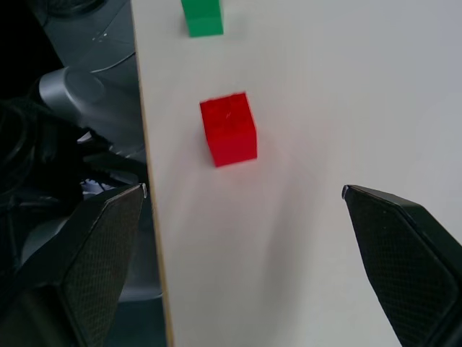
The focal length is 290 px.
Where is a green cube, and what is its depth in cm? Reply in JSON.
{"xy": [203, 17], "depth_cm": 24.3}
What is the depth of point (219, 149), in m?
0.18
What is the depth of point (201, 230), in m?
0.18
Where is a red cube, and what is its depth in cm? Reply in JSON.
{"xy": [229, 129], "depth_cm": 17.2}
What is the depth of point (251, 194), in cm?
19.1
